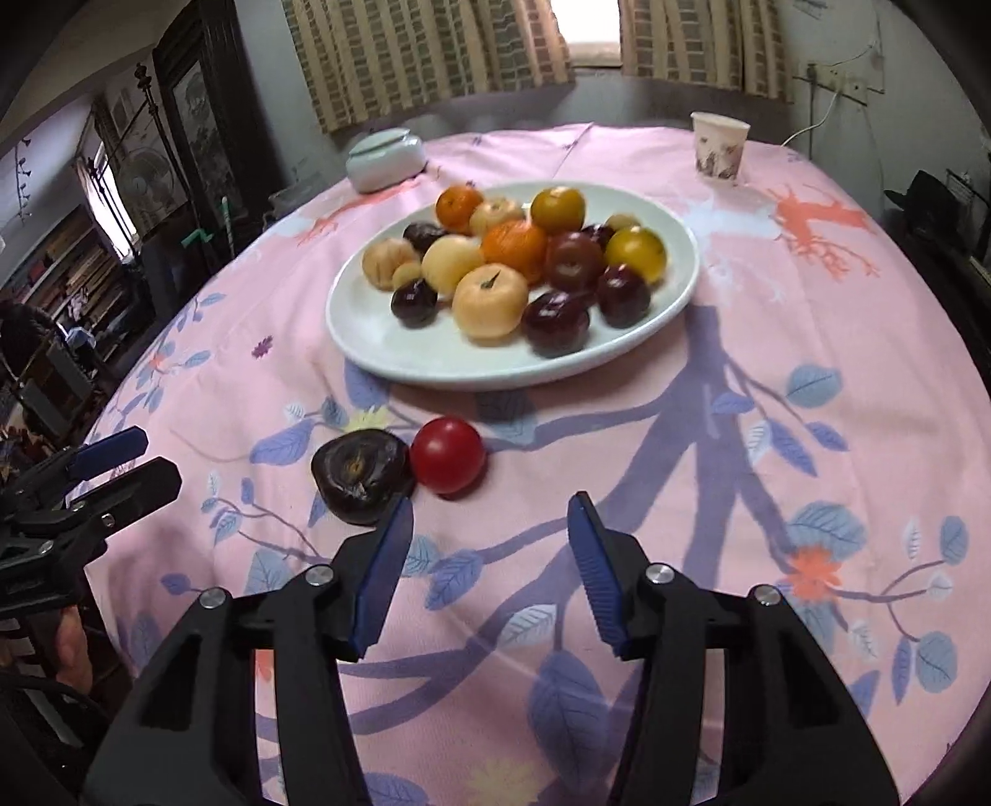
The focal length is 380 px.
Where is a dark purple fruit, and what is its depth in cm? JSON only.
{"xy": [362, 475], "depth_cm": 15.7}
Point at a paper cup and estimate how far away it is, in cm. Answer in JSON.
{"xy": [718, 147], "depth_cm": 30.0}
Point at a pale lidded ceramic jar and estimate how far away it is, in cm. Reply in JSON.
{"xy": [384, 159], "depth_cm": 49.5}
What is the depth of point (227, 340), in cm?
32.0
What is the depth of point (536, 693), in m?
0.106
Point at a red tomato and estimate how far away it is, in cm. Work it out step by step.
Pixel: (448, 454)
Edge pixels: (415, 435), (482, 478)
Size in the image = √((482 - 415)² + (478 - 435)²) = 80 px
Real size ≈ 3.4 cm
Depth = focal length × real size / size in the image = 380 × 3.4 / 80 = 16.1 cm
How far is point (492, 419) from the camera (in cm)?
18.8
